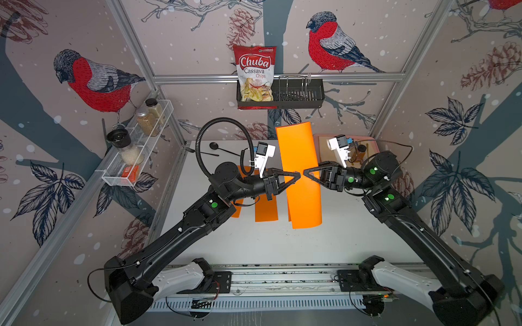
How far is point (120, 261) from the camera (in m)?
0.41
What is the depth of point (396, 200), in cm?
50.4
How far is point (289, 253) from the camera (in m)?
0.84
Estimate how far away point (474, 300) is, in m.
0.37
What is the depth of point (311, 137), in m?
0.52
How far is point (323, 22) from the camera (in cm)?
80.9
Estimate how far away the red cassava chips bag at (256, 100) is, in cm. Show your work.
Endpoints: (240, 100), (273, 100)
Real size ~ 15.1 cm
Apparent size = 273 - 240 = 33 px
Focal length ~ 200 px
Distance = focal length * real size / apparent size = 200 * 15.1 / 33 = 91.5 cm
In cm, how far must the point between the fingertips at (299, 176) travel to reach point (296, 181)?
1.6
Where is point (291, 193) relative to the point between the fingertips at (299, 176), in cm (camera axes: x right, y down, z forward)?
-2.2, 4.8, 1.1
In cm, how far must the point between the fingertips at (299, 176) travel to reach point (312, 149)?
8.4
